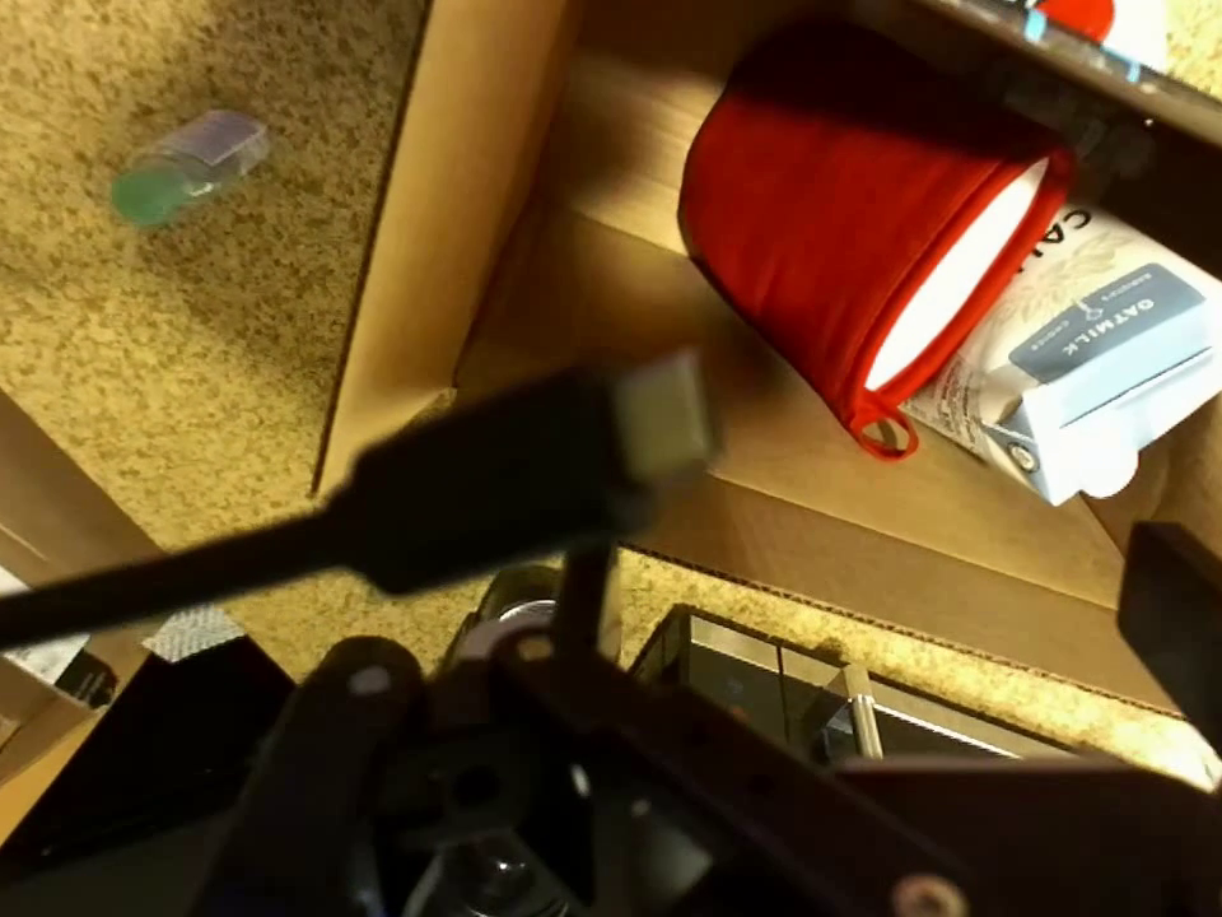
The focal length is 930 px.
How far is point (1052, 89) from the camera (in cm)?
47.8
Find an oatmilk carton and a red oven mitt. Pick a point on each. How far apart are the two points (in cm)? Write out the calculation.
Oatmilk carton: at (1091, 361), depth ~ 36.8 cm
Red oven mitt: at (871, 186), depth ~ 40.7 cm
Gap in the image plane ~ 11.3 cm
Depth gap = 40.7 - 36.8 = 3.9 cm
Distance = sqrt(gap in the image plane**2 + depth gap**2) = sqrt(11.3**2 + 3.9**2) = 12.0 cm
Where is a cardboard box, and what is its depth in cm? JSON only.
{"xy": [531, 275], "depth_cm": 42.6}
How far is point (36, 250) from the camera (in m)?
0.541
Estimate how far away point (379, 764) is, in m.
0.095
